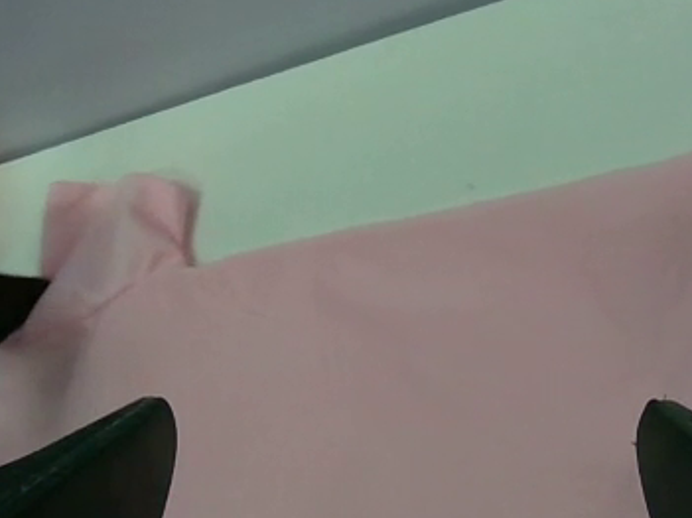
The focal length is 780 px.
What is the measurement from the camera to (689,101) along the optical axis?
0.940 feet

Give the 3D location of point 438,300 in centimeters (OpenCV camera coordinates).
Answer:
(4.1, 1.8, 33.6)

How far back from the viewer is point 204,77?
0.483 meters

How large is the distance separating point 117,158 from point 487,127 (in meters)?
0.293

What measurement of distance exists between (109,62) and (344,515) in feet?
0.979

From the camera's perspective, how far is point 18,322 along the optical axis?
20.03 inches

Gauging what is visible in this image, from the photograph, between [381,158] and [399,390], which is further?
[381,158]

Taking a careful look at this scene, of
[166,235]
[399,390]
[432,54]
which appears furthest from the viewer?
[166,235]

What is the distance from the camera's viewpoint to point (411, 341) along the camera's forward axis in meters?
0.340

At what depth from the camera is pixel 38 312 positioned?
54.9 cm

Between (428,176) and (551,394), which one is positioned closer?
(551,394)

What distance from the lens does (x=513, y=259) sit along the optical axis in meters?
0.318

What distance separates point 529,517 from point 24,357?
0.399 m

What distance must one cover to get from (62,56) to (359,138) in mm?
194

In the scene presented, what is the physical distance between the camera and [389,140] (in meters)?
0.382

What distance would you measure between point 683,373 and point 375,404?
0.136 meters

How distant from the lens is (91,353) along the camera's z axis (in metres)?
0.500

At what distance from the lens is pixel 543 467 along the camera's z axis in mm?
284

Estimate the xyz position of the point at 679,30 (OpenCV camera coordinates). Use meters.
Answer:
(0.130, -0.089, 0.298)

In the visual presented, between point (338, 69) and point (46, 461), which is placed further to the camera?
point (338, 69)

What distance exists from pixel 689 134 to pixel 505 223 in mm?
80

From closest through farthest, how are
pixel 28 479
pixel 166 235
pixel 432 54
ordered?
pixel 28 479, pixel 432 54, pixel 166 235

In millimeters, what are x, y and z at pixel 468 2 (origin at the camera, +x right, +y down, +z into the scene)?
(60, -123, 379)
